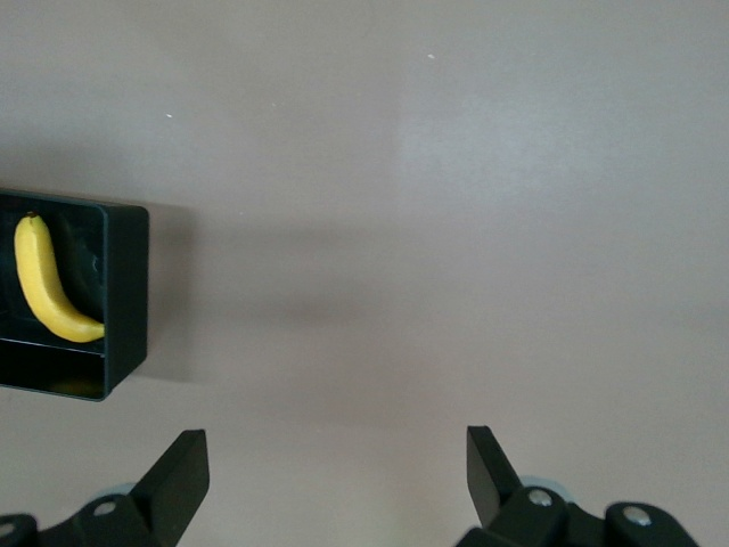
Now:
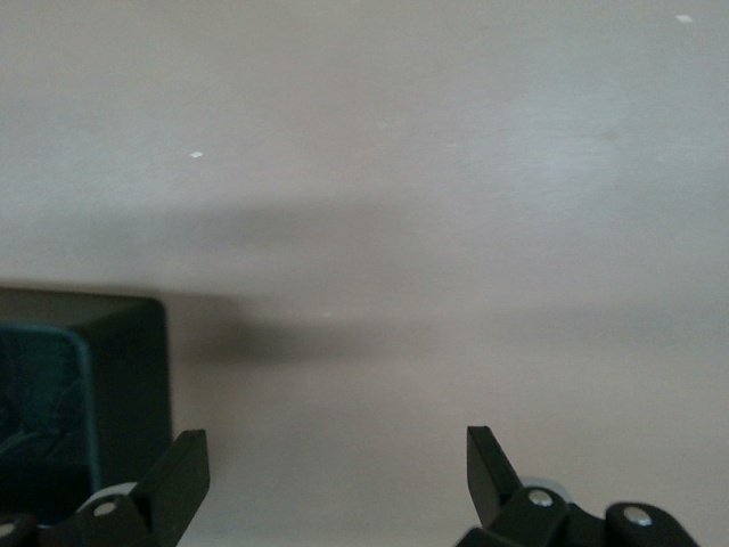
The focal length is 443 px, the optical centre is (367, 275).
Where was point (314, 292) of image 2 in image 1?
[235, 198]
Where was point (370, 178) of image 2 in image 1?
[267, 133]
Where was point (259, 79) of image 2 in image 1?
[207, 74]
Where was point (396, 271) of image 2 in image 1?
[281, 188]
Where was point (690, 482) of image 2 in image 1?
[448, 321]
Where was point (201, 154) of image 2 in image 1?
[173, 115]
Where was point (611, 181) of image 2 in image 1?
[397, 141]
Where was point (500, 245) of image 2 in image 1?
[338, 175]
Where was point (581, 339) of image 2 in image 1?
[384, 231]
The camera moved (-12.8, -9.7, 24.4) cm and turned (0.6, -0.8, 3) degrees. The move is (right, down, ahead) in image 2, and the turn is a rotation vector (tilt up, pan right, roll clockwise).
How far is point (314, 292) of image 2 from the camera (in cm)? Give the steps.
In image 1: (235, 198)
Lens distortion: small
Without the rotation = (235, 198) rotated by (-0.6, 0.8, -3) degrees = (238, 210)
Parallax in y = 210 - 292 = -82 px
Pixels from centre = 210 - 275 = -65 px
Depth = (focal length * move down - pixels from centre * move ahead) / parallax = (443 * (-9.7) - (-65) * 24.4) / (-82) = (-4297.1 - (-1586)) / (-82) = -2711.1 / (-82) = 33.1 cm
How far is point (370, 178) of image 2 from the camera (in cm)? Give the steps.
In image 1: (267, 133)
Lens distortion: small
Without the rotation = (267, 133) rotated by (-0.6, 0.8, -3) degrees = (267, 144)
Parallax in x = 267 - 370 = -103 px
Pixels from centre = 267 - 367 = -100 px
Depth = (focal length * move right - pixels from centre * move ahead) / parallax = (443 * (-12.8) - (-100) * 24.4) / (-103) = (-5670.4 - (-2440)) / (-103) = -3230.4 / (-103) = 31.4 cm
